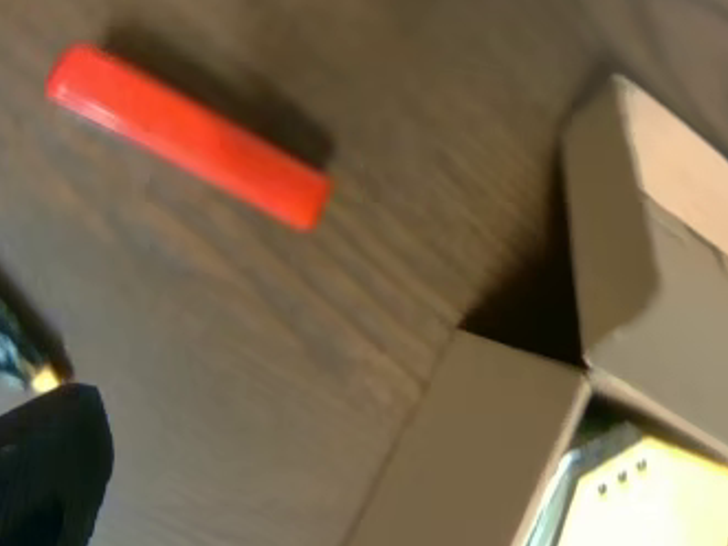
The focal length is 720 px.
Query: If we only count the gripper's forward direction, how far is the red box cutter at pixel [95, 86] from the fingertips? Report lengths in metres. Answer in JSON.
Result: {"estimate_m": 0.15}
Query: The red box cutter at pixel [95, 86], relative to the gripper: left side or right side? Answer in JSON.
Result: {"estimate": "left"}
